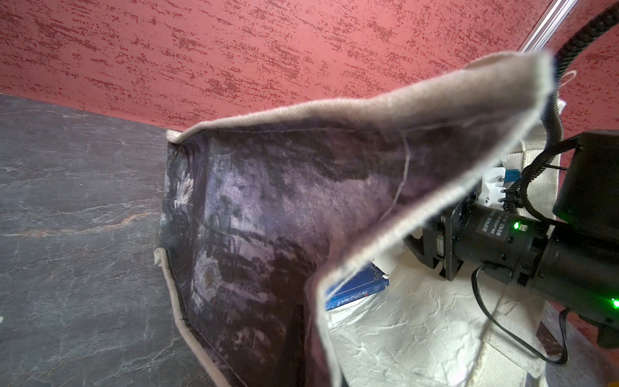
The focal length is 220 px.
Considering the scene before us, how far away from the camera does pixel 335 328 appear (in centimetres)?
24.5

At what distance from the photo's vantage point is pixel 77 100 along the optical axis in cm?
44.4

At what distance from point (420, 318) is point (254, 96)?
510 millimetres

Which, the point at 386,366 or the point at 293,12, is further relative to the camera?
the point at 293,12

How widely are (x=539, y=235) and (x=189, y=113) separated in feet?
1.992

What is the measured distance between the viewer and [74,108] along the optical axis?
1.412 ft

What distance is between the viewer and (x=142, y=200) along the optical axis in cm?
31.7

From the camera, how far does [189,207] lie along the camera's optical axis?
0.202 meters

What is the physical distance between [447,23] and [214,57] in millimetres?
552

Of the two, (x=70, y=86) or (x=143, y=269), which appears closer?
(x=143, y=269)

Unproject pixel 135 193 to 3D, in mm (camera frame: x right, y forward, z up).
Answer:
(-257, 324, -3)

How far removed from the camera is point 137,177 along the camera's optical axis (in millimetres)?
349

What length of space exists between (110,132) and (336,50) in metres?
0.491

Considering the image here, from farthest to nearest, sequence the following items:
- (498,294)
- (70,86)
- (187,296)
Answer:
(70,86) > (498,294) > (187,296)

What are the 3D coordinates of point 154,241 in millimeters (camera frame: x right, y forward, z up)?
(-195, 277, -60)

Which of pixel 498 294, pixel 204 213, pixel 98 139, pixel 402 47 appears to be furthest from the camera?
pixel 402 47

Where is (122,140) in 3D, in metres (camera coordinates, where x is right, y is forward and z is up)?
(-0.345, 0.405, 0.091)

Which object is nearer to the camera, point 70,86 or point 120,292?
point 120,292

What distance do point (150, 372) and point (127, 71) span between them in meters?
0.502

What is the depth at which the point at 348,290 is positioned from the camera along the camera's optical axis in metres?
0.267

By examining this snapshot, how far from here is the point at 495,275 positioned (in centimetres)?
19.0

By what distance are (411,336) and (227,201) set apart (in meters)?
0.241

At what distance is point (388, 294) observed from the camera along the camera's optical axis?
28.7 centimetres
